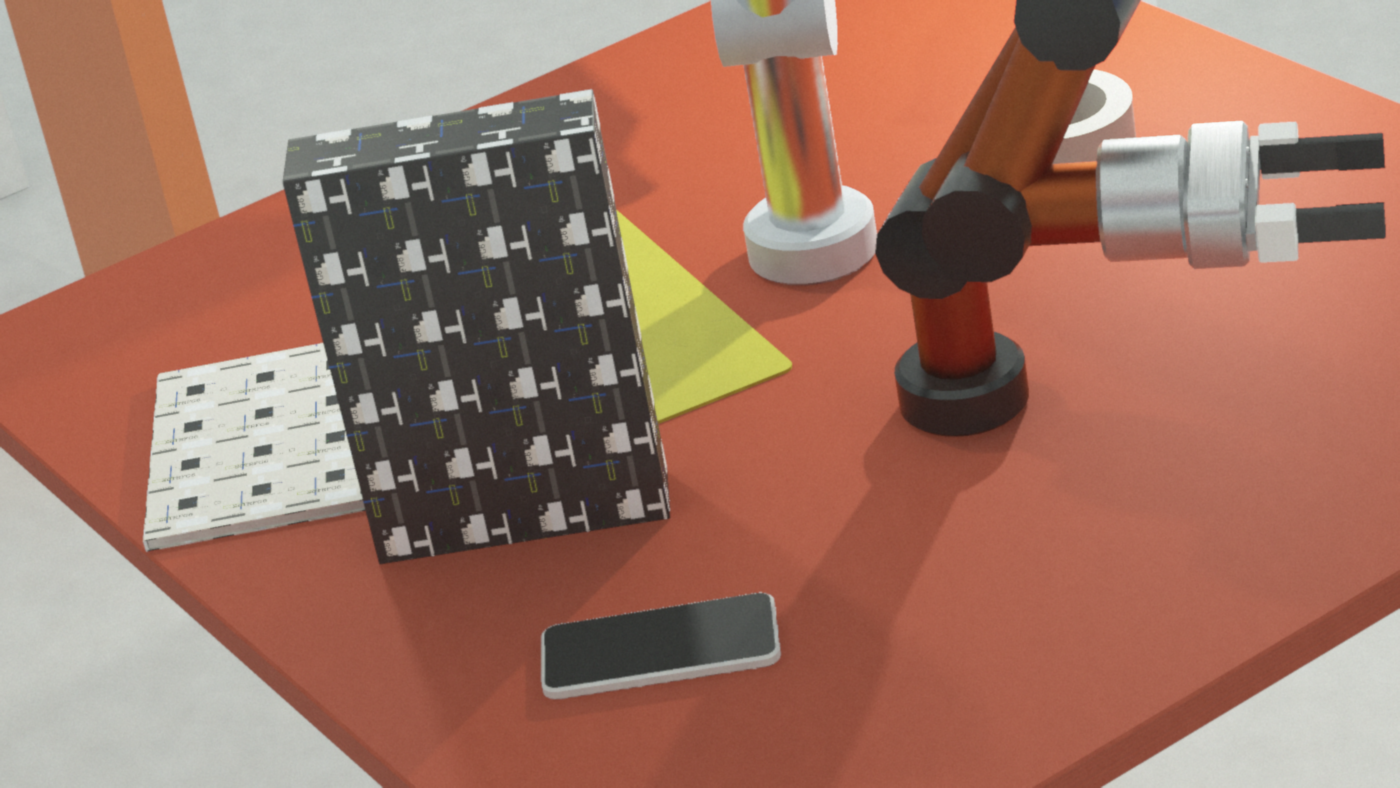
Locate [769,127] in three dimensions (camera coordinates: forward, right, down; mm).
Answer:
(2329, 48, -185)

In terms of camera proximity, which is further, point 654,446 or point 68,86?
point 68,86

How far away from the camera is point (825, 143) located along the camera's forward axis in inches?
92.17

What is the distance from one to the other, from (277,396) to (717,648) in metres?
0.48

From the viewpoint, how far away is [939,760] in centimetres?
188.8

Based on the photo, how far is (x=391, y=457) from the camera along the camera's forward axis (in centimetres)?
211.0

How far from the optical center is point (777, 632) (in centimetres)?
200.7

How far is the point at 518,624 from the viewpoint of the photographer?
2069 millimetres

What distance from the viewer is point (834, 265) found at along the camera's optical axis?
92.95 inches

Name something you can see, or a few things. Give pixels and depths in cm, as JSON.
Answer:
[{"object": "phone", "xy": [659, 645], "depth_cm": 201.2}]

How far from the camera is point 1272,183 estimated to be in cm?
238.9

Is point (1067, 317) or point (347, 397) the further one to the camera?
point (1067, 317)

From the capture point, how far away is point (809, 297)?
235.6 centimetres

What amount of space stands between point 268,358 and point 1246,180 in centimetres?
74.9

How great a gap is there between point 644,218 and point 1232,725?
1.06m

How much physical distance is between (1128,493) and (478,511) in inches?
16.15

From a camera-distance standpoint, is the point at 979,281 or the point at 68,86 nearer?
the point at 979,281

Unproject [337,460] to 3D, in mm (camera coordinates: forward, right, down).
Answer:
(2252, -243, 45)
